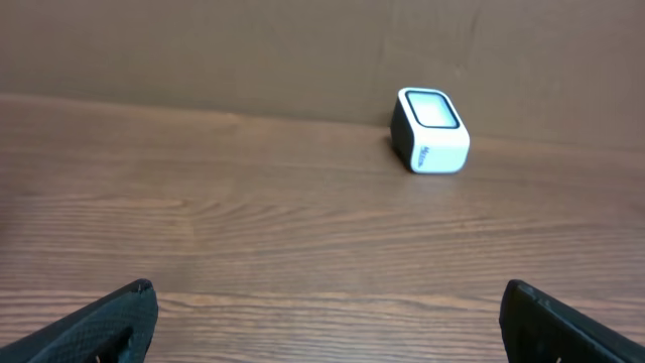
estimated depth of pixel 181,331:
0.241 m
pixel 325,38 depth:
0.530 m
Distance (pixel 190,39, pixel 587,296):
0.618 m
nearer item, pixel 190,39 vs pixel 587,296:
pixel 587,296
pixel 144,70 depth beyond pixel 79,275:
0.272 m
